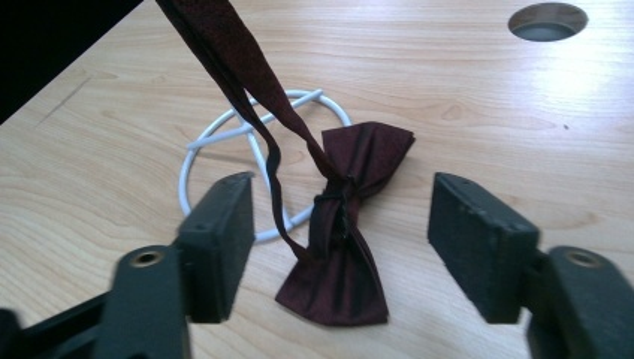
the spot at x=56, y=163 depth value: 0.32 metres
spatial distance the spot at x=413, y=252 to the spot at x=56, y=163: 0.34 metres
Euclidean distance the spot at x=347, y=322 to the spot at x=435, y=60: 0.20 metres
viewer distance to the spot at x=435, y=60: 0.25 metres
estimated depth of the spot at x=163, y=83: 0.34 metres
